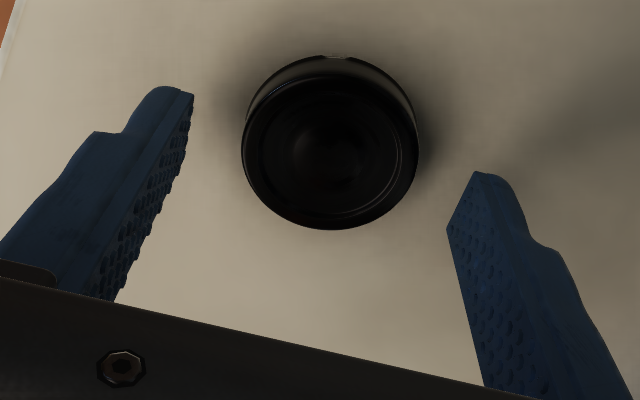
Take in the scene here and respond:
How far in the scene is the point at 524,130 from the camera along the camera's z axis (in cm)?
16.6

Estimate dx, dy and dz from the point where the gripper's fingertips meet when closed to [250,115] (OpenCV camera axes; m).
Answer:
(-0.020, -0.013, 0.001)

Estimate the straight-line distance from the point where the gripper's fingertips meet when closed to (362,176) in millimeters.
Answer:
15

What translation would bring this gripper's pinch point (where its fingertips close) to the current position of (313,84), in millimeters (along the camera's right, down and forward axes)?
(-4, -20, -5)

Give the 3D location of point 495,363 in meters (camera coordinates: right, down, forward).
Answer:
(0.034, 0.031, 0.112)

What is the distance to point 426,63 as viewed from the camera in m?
0.16

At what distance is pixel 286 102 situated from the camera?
0.15 meters

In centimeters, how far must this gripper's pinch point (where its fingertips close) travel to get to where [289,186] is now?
1.8

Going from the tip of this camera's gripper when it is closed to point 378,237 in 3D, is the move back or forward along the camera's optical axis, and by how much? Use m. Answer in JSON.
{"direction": "forward", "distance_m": 0.036}

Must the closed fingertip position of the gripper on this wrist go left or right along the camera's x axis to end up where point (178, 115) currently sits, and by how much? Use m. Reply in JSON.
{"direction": "left", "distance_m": 0.034}

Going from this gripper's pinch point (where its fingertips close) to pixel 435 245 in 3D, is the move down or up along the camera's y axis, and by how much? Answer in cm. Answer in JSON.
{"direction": "down", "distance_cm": 2.4}

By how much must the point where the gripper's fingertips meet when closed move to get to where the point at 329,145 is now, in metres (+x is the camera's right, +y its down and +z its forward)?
(0.000, -0.006, 0.005)

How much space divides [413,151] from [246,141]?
0.04 meters

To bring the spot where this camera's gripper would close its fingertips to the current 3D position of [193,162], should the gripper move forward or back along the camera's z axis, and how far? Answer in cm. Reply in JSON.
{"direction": "forward", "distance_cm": 2.4}

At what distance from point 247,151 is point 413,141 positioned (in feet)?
0.15

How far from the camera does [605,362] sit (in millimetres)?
100

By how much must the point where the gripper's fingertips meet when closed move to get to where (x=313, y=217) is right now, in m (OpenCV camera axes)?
(-0.004, 0.014, 0.017)

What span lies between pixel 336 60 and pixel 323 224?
47mm

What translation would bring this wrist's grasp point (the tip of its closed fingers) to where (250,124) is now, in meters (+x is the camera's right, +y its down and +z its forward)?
(-0.021, -0.011, 0.002)

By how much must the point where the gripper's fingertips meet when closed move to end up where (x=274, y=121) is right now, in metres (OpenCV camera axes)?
(-0.014, -0.012, 0.003)
